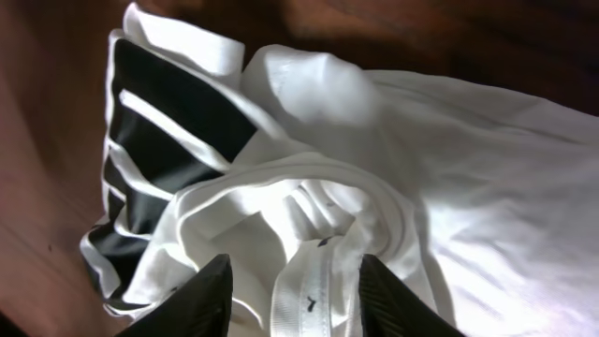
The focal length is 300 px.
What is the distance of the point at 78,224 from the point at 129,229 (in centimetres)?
18.8

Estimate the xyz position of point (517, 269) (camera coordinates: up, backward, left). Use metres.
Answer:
(-0.037, -0.108, -0.079)

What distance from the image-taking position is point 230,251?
5.00 inches

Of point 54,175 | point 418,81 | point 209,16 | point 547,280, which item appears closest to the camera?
point 547,280

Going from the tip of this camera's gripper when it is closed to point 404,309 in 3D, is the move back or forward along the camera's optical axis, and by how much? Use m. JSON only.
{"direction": "back", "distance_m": 0.032}

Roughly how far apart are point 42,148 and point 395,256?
1.059 feet

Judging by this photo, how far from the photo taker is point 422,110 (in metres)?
0.125

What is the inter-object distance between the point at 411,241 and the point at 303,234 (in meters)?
0.042

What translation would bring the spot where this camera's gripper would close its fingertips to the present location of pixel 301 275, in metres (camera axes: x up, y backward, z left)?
(-0.006, -0.020, -0.002)

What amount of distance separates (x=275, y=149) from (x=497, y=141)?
86 mm

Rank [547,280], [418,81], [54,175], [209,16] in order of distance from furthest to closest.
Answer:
[54,175] > [209,16] > [418,81] > [547,280]

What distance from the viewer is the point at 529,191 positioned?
0.350 feet

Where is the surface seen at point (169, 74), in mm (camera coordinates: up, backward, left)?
(40, -132, 55)

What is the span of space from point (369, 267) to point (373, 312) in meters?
0.012

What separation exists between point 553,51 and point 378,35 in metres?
0.068

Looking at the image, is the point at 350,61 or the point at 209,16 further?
the point at 209,16

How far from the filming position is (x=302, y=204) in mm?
125

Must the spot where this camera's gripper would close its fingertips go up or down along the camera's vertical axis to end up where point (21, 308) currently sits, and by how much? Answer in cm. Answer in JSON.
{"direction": "down", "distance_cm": 13.7}

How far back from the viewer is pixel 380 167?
0.125m

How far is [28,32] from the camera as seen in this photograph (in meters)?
0.252

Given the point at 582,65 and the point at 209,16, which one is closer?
the point at 582,65

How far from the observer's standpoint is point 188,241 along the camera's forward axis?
4.66 inches

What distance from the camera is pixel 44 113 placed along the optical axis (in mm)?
267

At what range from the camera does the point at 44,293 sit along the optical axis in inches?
13.18

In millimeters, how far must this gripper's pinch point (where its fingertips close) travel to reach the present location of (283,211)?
35

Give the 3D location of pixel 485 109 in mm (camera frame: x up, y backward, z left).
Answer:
(23, -122, -76)

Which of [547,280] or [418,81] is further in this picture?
[418,81]
